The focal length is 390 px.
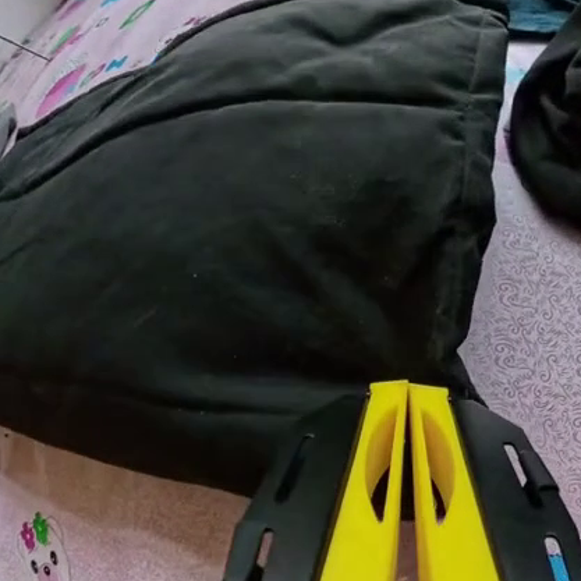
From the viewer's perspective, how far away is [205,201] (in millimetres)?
213

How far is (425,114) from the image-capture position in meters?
0.196

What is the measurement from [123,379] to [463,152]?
214 mm

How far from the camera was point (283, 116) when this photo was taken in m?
0.219

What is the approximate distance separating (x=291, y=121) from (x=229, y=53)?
0.379 ft

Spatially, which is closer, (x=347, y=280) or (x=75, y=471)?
(x=347, y=280)

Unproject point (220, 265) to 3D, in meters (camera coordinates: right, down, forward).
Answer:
(-0.034, -0.013, 0.198)

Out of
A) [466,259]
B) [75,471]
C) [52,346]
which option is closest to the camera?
[466,259]

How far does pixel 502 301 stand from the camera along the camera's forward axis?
0.221m

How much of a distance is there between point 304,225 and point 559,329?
0.541 feet

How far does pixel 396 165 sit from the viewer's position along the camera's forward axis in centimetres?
18.5

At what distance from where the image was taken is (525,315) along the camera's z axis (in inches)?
8.37

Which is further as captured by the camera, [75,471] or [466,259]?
[75,471]

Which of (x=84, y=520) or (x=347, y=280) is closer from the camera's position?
(x=347, y=280)

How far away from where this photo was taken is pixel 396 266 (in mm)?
174

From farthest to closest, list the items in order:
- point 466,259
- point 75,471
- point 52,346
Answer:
point 75,471, point 52,346, point 466,259

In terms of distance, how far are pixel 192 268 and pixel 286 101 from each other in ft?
0.359

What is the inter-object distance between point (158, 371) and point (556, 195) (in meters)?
0.270

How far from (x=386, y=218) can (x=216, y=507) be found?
224 mm

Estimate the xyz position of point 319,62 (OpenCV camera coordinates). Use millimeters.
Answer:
(11, -146, 236)

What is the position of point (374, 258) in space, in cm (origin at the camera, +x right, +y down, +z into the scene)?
(3.8, -1.5, 17.8)

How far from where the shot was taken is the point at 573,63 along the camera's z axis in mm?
231

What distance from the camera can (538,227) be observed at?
0.231 metres
